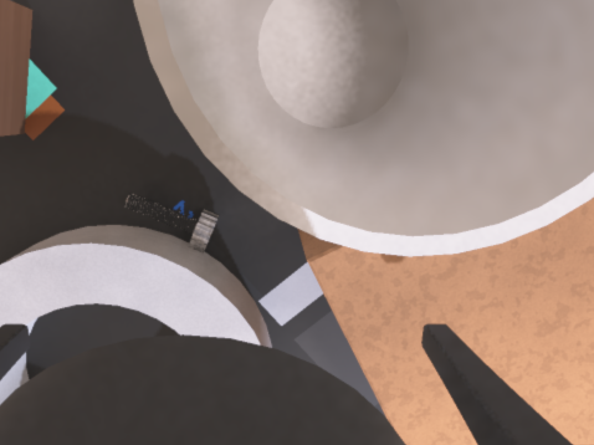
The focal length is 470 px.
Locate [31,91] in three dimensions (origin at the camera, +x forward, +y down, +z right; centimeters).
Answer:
(15.1, -4.3, -8.7)

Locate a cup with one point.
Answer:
[413, 78]

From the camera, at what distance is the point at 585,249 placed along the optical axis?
0.134 metres

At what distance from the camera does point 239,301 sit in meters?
0.155

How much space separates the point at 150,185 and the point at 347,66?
77 mm

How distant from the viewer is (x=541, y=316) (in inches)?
5.42

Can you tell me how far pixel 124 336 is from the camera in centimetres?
17.4

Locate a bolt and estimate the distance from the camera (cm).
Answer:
[177, 219], 15.5 cm

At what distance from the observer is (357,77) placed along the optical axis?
0.505ft

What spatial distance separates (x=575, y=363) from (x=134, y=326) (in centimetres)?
14.8

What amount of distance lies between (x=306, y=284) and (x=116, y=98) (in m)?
0.092

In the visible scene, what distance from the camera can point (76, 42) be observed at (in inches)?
5.87

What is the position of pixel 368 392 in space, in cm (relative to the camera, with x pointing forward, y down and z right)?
(18.6, 6.8, 2.8)

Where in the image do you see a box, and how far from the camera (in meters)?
(528, 316), 0.137 meters

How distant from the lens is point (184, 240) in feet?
0.547

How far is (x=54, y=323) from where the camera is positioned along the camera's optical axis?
17.1 cm
